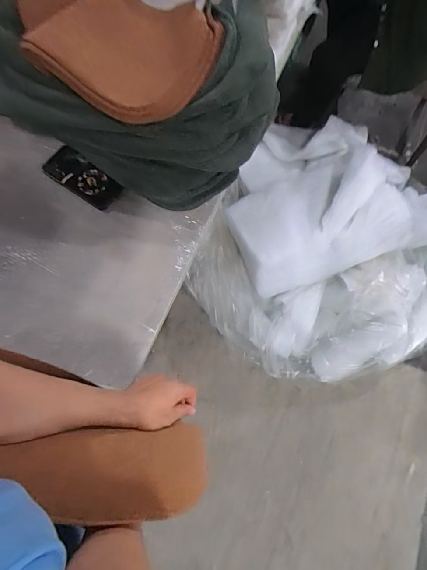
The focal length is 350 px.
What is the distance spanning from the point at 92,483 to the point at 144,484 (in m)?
0.062

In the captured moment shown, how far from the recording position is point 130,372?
24.54 inches

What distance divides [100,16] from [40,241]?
1.290 ft

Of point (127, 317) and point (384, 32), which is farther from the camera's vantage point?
point (384, 32)

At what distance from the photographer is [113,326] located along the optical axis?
64.2 centimetres

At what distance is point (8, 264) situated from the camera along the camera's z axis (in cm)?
66.0

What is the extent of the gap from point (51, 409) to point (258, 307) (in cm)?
84.9

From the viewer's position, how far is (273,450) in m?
1.281

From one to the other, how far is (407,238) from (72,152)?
38.77 inches

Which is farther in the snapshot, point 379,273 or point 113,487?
point 379,273

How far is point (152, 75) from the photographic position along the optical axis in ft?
1.720

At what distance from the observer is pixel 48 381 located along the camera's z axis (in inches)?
18.66

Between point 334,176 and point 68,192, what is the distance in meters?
0.845

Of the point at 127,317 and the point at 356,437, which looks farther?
the point at 356,437

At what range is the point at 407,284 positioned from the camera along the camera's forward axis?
111.6cm

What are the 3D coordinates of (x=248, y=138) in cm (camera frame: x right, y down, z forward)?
(6.0, -25.1, 59.8)

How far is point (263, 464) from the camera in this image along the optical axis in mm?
1266

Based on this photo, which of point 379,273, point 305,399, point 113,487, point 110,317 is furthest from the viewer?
point 305,399

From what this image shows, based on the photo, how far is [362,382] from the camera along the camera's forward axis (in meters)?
1.343

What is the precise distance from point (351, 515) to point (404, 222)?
3.295 feet

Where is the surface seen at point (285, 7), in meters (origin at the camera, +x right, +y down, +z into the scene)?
(0.137, -0.529, 0.665)

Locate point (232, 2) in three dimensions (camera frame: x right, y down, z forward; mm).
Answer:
(32, -460, 568)

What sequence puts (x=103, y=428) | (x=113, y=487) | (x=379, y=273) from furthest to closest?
1. (x=379, y=273)
2. (x=103, y=428)
3. (x=113, y=487)
